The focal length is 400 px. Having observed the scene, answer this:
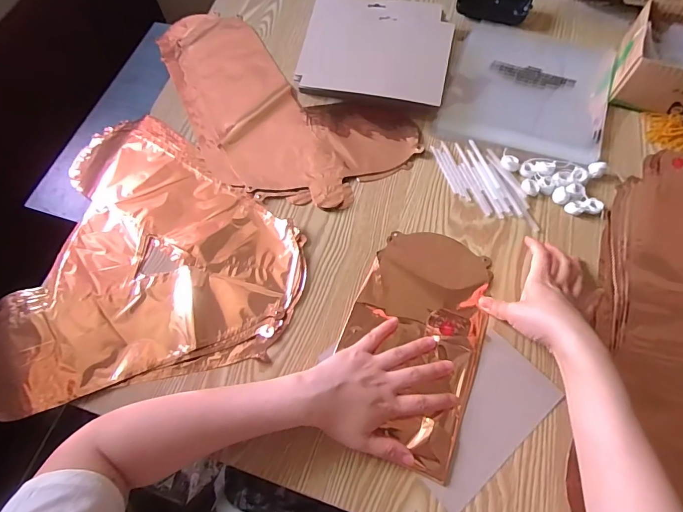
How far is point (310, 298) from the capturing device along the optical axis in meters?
0.466

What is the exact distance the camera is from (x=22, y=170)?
655 mm

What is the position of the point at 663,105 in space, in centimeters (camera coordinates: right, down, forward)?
(41.9, -19.8, 55.0)

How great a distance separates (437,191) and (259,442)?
364mm

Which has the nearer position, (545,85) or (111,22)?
(545,85)

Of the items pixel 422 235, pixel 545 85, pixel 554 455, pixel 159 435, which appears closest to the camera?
pixel 159 435

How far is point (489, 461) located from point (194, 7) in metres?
1.172

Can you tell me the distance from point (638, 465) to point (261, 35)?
719mm

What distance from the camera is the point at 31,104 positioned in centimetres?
64.7

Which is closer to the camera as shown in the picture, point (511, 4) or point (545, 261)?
point (545, 261)

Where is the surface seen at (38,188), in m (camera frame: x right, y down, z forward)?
(-0.451, -0.101, 0.558)

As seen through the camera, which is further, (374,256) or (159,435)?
(374,256)

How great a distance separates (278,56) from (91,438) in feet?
1.893

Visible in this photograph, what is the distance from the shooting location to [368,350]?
0.427m

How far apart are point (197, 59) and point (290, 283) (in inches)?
17.05

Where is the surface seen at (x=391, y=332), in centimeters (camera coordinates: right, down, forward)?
(5.4, 8.4, 44.4)

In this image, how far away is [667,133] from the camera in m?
0.553

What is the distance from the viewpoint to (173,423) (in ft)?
1.137

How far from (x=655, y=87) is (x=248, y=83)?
553 mm

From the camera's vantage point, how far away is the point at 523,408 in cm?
42.1

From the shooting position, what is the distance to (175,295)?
0.454 metres

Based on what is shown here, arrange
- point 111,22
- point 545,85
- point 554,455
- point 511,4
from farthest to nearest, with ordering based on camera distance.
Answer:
1. point 111,22
2. point 511,4
3. point 545,85
4. point 554,455

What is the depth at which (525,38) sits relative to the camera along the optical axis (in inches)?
25.28
